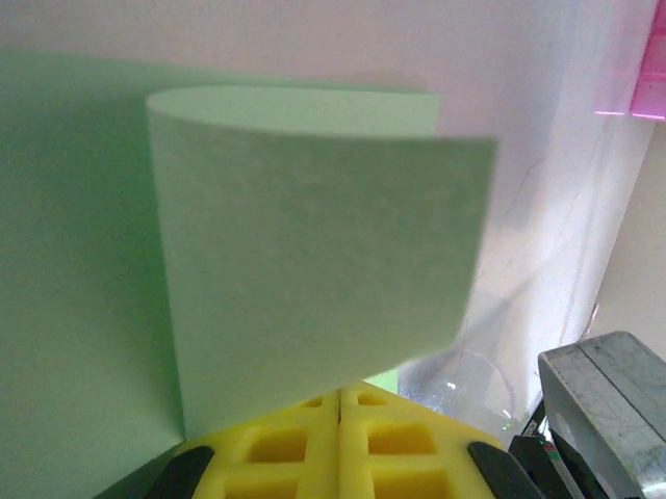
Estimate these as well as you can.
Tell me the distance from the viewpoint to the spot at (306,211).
about 6.2 centimetres
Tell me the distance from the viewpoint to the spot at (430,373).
about 14.4 centimetres
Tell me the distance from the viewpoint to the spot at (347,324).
about 7.8 centimetres
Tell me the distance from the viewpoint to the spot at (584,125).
about 20.4 centimetres
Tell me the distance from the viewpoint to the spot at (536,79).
about 13.5 centimetres
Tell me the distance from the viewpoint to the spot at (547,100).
about 14.9 centimetres
